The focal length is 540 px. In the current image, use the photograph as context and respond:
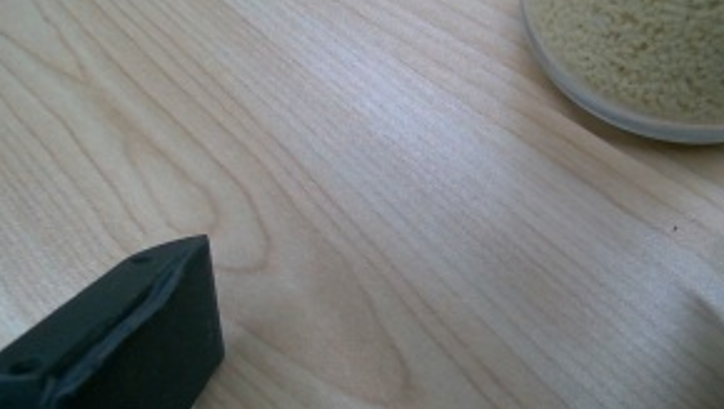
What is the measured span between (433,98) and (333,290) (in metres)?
0.065

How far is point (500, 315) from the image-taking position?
129mm

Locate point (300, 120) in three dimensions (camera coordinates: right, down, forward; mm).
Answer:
(-17, -25, 164)

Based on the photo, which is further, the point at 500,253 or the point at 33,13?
the point at 33,13

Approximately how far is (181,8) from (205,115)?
4.8 centimetres

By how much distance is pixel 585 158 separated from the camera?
146 millimetres

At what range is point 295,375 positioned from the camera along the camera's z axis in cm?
12.9

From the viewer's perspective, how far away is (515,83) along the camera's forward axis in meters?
0.161

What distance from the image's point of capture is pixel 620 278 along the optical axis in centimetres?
12.9

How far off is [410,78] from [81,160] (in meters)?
0.099

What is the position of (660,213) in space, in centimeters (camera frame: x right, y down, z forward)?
(8.0, 0.2, 13.6)

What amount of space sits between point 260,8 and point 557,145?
108 millimetres

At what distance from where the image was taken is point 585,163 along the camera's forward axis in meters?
0.146

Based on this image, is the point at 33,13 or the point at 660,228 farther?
the point at 33,13

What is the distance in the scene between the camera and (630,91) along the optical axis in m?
0.132

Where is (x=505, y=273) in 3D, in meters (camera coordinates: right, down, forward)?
(0.037, 0.017, 0.134)

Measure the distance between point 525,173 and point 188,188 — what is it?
94mm

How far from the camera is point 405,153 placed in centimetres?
15.4

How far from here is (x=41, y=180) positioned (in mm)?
165

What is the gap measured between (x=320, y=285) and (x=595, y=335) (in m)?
0.069
